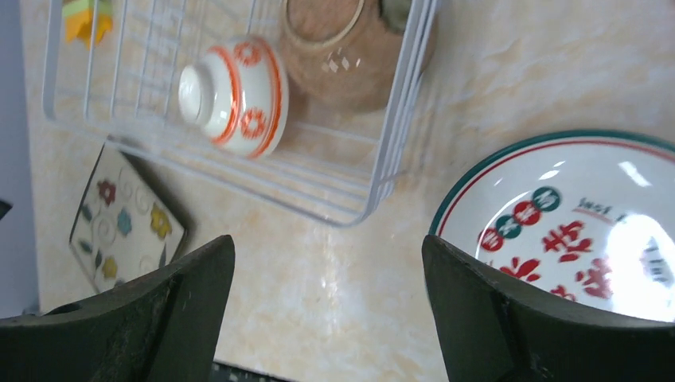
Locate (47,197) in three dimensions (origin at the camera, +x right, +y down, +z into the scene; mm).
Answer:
(-529, 8, 619)

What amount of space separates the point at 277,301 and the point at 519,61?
32.0 cm

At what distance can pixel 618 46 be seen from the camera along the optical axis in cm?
23.0

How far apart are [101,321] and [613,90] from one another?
0.991ft

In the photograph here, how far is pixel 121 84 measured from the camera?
0.500m

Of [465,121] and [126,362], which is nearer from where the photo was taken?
[126,362]

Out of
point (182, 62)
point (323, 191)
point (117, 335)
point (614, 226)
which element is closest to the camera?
point (117, 335)

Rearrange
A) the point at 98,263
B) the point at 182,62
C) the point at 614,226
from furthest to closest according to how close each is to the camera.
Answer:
the point at 98,263 → the point at 182,62 → the point at 614,226

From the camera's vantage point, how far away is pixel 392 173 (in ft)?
0.979

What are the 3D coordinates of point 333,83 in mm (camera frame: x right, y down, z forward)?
(-3, -80, 252)

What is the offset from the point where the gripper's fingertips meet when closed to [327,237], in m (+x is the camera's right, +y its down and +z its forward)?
(-0.006, 0.023, 0.194)

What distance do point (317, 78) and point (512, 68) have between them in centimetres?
14.8

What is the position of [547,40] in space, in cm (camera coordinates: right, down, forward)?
(15.3, -11.2, 24.9)

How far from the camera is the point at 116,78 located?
0.489 m

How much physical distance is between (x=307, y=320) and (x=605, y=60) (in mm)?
334

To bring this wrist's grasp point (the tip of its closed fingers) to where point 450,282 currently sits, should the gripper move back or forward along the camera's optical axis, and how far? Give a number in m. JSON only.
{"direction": "back", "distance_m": 0.036}

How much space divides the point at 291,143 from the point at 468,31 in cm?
19.2

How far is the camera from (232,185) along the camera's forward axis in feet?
1.316

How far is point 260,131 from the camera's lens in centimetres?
28.5

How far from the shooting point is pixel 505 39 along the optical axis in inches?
10.31

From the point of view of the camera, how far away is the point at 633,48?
22.6 cm

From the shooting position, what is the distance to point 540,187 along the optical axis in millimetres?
251

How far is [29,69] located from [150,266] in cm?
48.6

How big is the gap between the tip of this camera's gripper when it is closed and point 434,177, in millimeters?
169

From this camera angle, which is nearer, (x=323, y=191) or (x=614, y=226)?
(x=614, y=226)

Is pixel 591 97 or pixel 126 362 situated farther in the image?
pixel 591 97

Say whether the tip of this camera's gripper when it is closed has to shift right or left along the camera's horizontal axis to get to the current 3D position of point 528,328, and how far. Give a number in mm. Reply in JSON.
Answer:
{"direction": "right", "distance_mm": 42}
